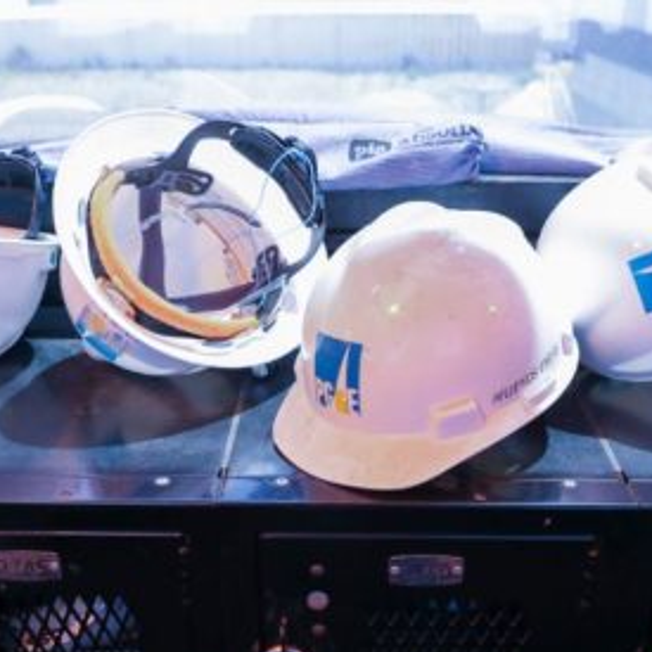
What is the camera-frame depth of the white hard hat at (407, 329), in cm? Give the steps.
Edges: (294, 359), (579, 359)
Actual size parallel to the image plane ≈ 27.3 cm
Size in the image = 579 - 294 = 285 px
Focal length ≈ 810 px
Distance from the camera = focal length * actual size / size in the image = 810 * 27.3 / 285 = 77.6 cm
